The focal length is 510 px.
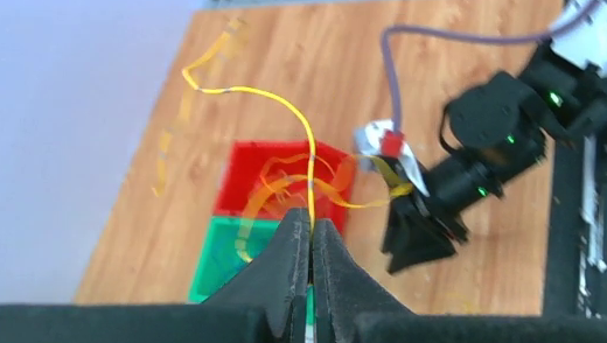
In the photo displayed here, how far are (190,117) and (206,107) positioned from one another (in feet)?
0.109

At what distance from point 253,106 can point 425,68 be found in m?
0.301

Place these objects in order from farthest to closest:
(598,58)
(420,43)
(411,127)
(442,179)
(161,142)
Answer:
(161,142), (420,43), (411,127), (442,179), (598,58)

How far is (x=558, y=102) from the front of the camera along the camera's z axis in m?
0.446

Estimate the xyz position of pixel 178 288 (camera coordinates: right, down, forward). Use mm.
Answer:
(-193, 180, 783)

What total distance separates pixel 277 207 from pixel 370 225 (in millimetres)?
150

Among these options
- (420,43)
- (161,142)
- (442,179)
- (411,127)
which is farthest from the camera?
(161,142)

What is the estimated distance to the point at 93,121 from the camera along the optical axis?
0.857 meters

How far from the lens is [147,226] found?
2.816ft

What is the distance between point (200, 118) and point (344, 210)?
351mm

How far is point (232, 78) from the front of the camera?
3.073ft

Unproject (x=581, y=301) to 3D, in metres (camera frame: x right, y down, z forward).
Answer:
(0.322, 0.151, 0.577)

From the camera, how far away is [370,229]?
2.328ft

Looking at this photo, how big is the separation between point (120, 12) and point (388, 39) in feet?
1.547

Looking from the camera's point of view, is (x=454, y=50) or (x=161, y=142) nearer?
(x=454, y=50)

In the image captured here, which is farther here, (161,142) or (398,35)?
(161,142)

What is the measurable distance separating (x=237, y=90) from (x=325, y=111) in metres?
0.186

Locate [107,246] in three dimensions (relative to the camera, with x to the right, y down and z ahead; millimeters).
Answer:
(-335, 129, 871)

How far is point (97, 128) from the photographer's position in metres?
0.865

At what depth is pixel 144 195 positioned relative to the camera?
0.892m

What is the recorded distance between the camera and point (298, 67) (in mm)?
891

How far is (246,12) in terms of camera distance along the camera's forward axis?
1.004 m
